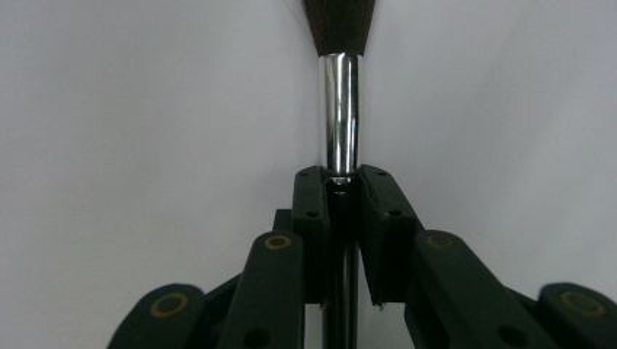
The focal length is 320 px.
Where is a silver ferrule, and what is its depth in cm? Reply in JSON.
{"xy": [339, 64], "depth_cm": 8.3}
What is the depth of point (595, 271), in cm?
10.7
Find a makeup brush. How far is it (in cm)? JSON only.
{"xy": [339, 18], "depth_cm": 8.3}
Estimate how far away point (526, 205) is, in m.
0.105
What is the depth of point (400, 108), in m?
0.103
